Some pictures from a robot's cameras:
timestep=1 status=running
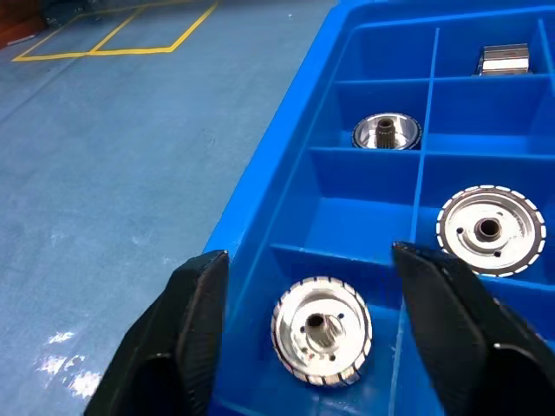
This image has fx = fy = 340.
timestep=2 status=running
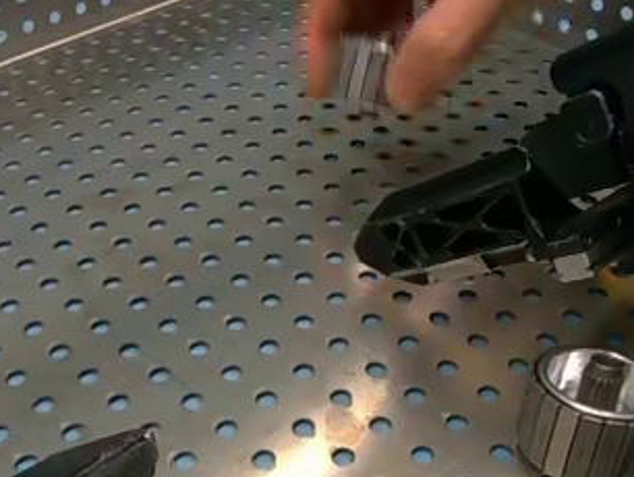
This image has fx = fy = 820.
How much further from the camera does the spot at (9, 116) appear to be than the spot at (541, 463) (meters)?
The extra depth of the spot at (9, 116) over the spot at (541, 463) is 0.142 m.
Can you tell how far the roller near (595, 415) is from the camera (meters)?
The roller near (595, 415) lies at roughly 0.197 m from the camera.
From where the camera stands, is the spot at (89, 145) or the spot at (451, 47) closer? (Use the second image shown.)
Measured from the camera, the closer of the spot at (89, 145) and the spot at (451, 47) is the spot at (451, 47).
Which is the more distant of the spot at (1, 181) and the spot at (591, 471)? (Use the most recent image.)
As for the spot at (1, 181) and the spot at (591, 471), the farther away is the spot at (1, 181).
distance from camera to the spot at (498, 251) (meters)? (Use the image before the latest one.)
The spot at (498, 251) sits 0.146 m from the camera.
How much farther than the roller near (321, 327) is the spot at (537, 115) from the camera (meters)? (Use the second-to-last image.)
The spot at (537, 115) is more remote from the camera than the roller near (321, 327) by 0.052 m.
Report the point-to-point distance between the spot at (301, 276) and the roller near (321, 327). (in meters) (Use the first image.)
The segment joining the spot at (301, 276) and the roller near (321, 327) has a length of 0.031 m.
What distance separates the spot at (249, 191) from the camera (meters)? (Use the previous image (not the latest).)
The spot at (249, 191) sits 0.148 m from the camera.
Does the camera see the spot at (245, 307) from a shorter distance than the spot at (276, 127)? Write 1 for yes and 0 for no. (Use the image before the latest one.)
1
